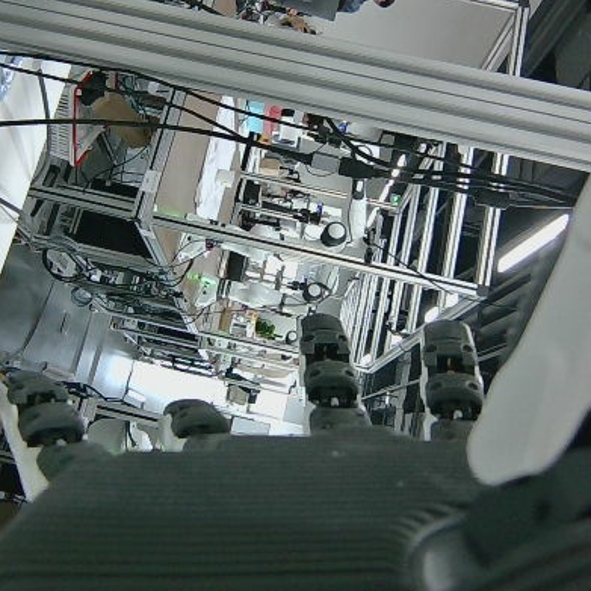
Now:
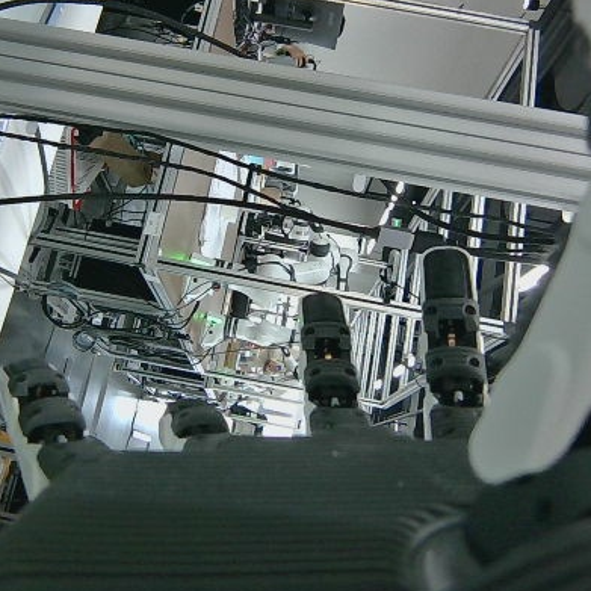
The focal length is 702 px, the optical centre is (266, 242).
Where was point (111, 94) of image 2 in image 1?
[101, 37]
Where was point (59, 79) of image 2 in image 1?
[60, 24]
